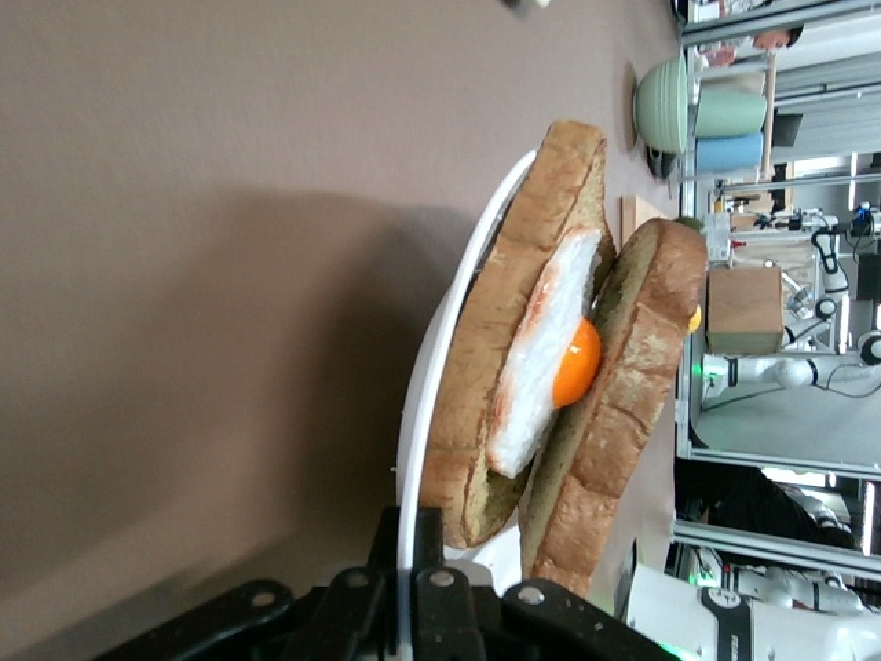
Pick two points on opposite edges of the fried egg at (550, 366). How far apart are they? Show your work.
Physical size ≈ 8.7 cm
Endpoints: (509, 476), (600, 234)
Size in the image = sqrt((600 - 509)^2 + (476 - 234)^2) = 259 px
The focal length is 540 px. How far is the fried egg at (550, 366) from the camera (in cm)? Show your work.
Distance = focal length * physical size / size in the image = 540 * 8.7 / 259 = 18.1 cm
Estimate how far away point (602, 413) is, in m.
0.16
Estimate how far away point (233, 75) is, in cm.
13.6
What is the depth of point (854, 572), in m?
1.17
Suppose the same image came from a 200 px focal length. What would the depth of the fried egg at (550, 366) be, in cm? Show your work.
Distance = focal length * physical size / size in the image = 200 * 8.7 / 259 = 6.7 cm
